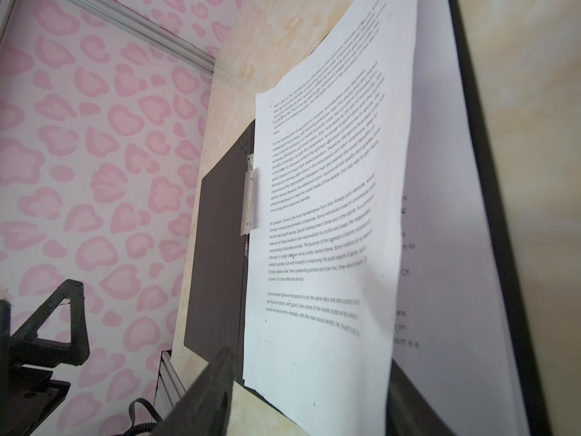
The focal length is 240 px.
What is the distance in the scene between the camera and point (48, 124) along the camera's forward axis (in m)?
0.528

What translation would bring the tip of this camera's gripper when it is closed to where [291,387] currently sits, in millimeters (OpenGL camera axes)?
(-2, -69, -90)

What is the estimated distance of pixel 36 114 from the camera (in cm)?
51.9

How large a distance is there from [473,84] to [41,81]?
76.3cm

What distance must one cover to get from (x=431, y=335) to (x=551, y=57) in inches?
4.70

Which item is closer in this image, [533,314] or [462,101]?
[533,314]

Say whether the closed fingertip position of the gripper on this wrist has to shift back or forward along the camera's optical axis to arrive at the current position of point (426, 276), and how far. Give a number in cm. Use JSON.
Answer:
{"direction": "forward", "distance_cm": 2.2}

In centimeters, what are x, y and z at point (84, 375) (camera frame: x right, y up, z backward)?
(-42.2, -30.2, -51.4)

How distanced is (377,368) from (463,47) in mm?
150

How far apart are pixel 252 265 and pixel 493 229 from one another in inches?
8.35

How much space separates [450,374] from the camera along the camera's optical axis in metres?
0.102

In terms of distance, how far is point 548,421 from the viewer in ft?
0.258

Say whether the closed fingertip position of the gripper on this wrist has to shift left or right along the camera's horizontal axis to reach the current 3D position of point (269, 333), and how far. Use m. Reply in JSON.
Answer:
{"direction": "left", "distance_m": 0.020}

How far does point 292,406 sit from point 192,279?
35.1 cm

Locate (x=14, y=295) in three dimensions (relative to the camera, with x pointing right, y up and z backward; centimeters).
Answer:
(-51.7, -13.6, -47.4)

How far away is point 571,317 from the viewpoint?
7.9cm

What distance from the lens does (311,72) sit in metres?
0.235

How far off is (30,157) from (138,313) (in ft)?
1.214

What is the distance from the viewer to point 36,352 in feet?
0.787

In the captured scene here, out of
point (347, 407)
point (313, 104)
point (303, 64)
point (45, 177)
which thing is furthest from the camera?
point (45, 177)

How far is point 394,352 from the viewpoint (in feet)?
0.403

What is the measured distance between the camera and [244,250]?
297 mm

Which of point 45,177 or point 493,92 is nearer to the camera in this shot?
point 493,92

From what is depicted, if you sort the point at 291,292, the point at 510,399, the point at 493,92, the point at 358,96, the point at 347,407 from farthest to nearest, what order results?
1. the point at 291,292
2. the point at 358,96
3. the point at 347,407
4. the point at 493,92
5. the point at 510,399

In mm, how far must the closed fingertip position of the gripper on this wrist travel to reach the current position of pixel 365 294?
65

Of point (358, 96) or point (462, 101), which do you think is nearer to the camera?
point (462, 101)

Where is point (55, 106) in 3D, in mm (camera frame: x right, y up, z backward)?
(-498, 222, -536)
